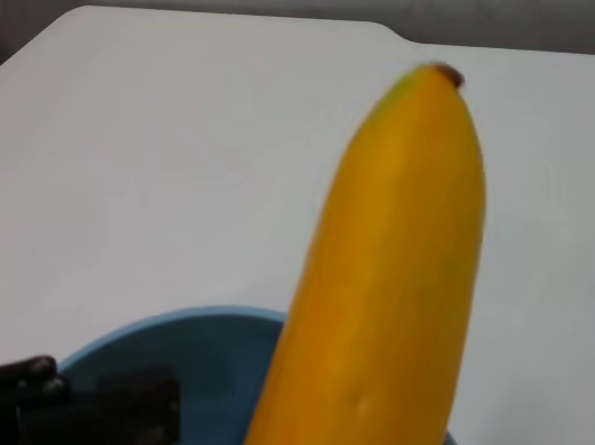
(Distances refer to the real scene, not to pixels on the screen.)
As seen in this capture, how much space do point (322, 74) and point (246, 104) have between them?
6.4 cm

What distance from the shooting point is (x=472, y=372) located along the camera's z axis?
1.027ft

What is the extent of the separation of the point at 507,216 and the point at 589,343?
90 mm

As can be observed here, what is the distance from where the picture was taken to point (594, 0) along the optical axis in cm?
45.5

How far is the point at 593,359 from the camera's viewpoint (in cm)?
30.1

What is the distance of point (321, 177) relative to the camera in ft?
1.459

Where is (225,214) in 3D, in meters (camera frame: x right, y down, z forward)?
(-0.047, -0.005, 0.446)

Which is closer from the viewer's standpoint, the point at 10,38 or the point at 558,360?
the point at 558,360

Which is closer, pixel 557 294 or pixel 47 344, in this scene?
pixel 557 294

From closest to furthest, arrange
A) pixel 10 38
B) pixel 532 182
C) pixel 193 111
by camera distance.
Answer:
pixel 532 182
pixel 193 111
pixel 10 38

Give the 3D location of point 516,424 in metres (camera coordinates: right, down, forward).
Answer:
(0.094, 0.086, 0.290)

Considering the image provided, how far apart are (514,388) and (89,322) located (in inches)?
9.70

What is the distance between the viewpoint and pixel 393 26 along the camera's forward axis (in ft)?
1.821

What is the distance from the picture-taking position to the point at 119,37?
684 mm

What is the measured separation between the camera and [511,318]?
0.328 metres

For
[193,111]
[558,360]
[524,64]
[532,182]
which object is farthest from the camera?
[193,111]

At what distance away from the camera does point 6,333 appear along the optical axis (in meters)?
0.424

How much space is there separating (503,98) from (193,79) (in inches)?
10.48

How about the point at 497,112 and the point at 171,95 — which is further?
the point at 171,95

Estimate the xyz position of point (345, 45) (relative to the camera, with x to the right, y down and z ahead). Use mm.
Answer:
(39, -144, 553)

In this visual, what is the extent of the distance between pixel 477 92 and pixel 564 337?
8.06 inches

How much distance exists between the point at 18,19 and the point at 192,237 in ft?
1.561

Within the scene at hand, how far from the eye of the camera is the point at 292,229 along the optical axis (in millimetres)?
418
